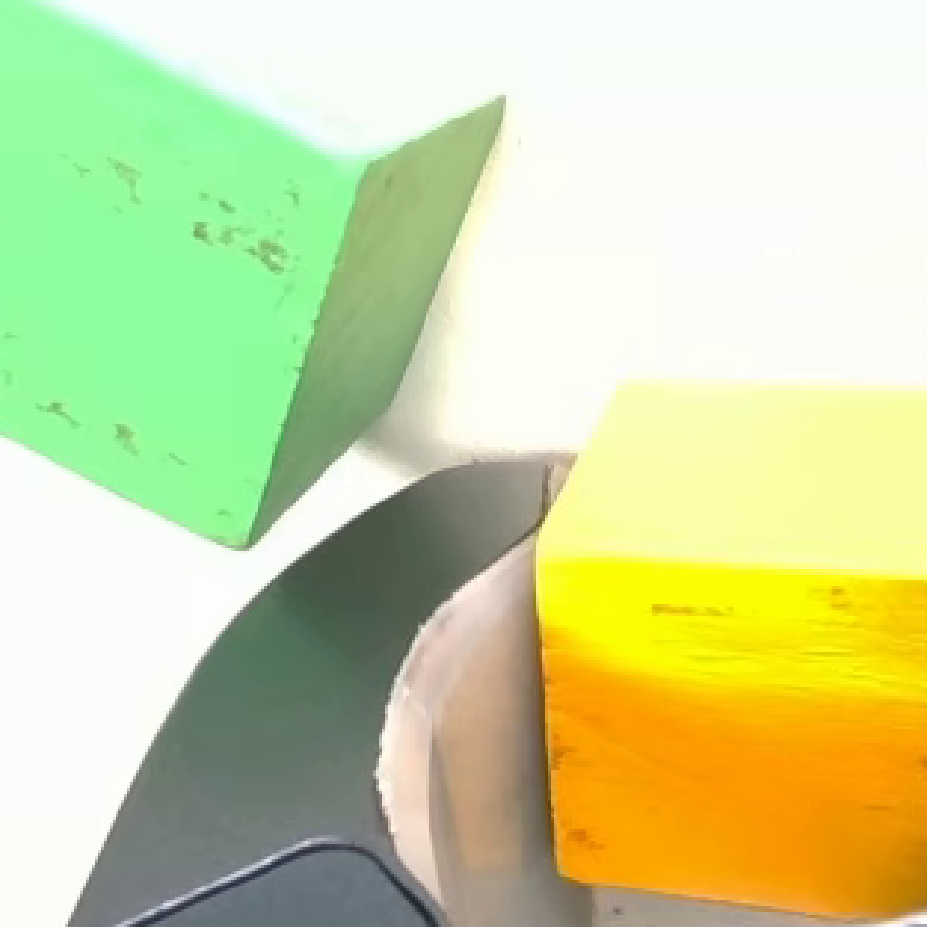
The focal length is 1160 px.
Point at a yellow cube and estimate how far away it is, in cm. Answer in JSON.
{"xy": [783, 573], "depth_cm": 9.1}
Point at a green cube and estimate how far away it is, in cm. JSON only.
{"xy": [164, 276], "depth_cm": 9.5}
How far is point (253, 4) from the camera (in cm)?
12.1
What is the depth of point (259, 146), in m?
0.09
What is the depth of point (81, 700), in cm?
18.1
